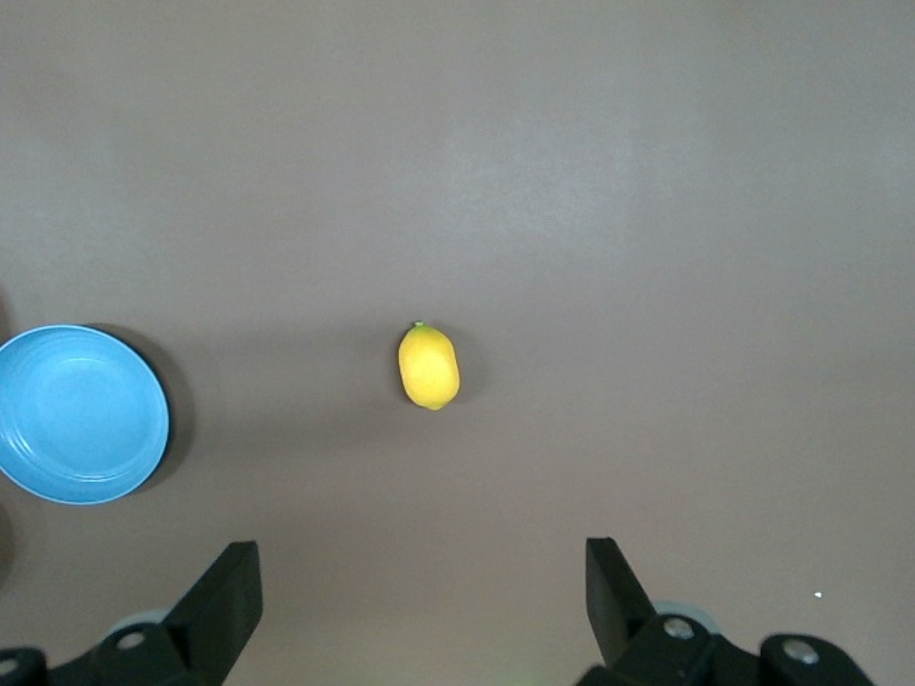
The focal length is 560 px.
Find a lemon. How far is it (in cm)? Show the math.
Location: (431, 375)
Edge pixels: (422, 322), (434, 409)
Size in the image = √((434 − 422)² + (409 − 322)²) = 88 px
Actual size ≈ 9.0 cm
Depth = focal length × actual size / size in the image = 560 × 9.0 / 88 = 57.3 cm
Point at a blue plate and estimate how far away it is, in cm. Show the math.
Location: (83, 410)
Edge pixels: (84, 327), (84, 503)
Size in the image = 503 − 327 = 176 px
Actual size ≈ 19.9 cm
Depth = focal length × actual size / size in the image = 560 × 19.9 / 176 = 63.3 cm
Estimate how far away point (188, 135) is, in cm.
56.4
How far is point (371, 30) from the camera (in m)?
0.55
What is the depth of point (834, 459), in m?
0.64
